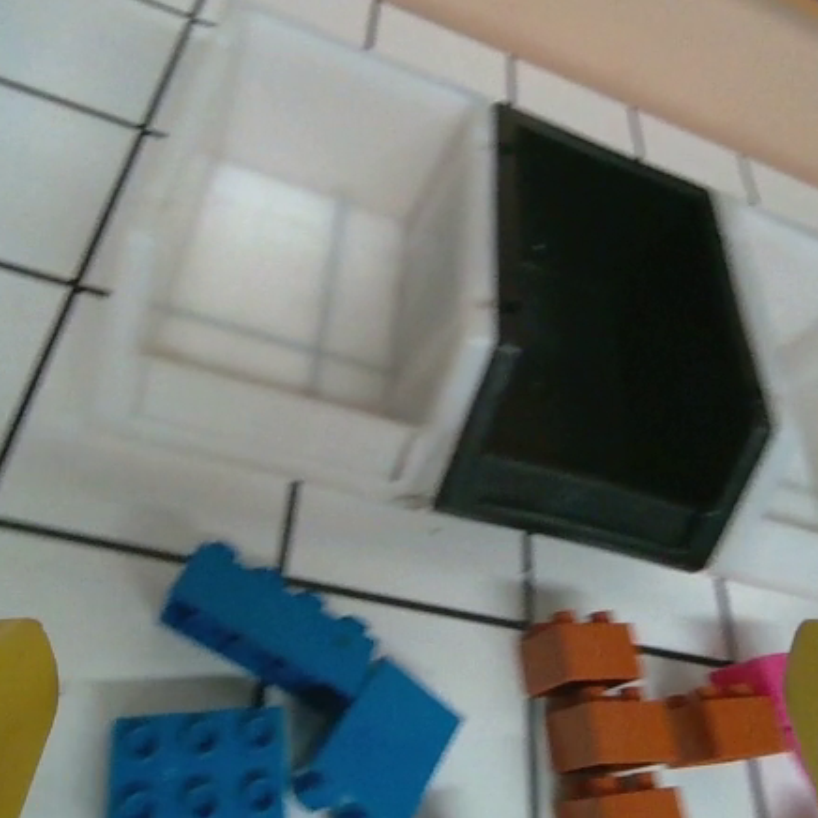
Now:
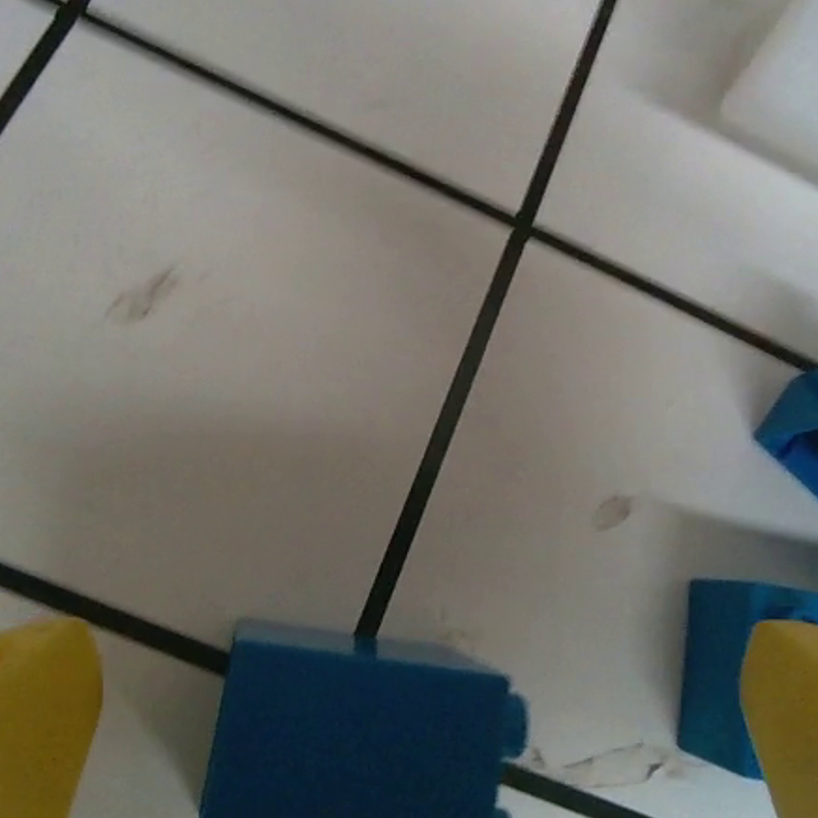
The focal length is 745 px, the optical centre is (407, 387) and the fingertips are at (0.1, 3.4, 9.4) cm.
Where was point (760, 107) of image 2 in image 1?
[101, 420]
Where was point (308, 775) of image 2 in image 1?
out of view
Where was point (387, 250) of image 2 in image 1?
out of view
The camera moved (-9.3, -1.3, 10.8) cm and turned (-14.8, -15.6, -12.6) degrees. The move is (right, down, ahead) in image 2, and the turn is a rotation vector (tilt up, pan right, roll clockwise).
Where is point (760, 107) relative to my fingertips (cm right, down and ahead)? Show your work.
Same point in image 1: (101, 420)
Lens distortion: small
Corrected for the turn = (101, 420) rotated by (14.8, 15.6, 12.6) degrees = (334, 186)
Parallax in x = 334 - 760 = -426 px
Pixels from centre = 334 - 407 = -73 px
Depth = (focal length * move right - pixels from centre * move ahead) / parallax = (745 * (-9.3) - (-73) * 10.8) / (-426) = (-6928.5 - (-788.4)) / (-426) = -6140.1 / (-426) = 14.4 cm
Right of the camera = (x - centre x) * depth / focal length = (760 - 407) * 14.4 / 745 = 6.8 cm
Down from the camera = (y - centre y) * depth / focal length = (107 - 387) * 14.4 / 745 = -5.4 cm
Offset = (right, down, depth) - fingertips = (6.8, -5.4, 14.4) - (0.1, 3.4, 9.4) = (6.7, -8.8, 5.0) cm
Between the fingers? no
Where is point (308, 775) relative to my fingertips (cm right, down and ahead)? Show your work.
Same point in image 1: out of view, so can't triangulate
Estimated depth: about 9.8 cm
Right of the camera = (x - centre x) * depth / focal length = (308 - 407) * 9.8 / 745 = -1.3 cm
Down from the camera = (y - centre y) * depth / focal length = (775 - 387) * 9.8 / 745 = 5.1 cm
Offset = (right, down, depth) - fingertips = (-1.3, 5.1, 9.8) - (0.1, 3.4, 9.4) = (-1.4, 1.7, 0.4) cm
Between the fingers? maybe
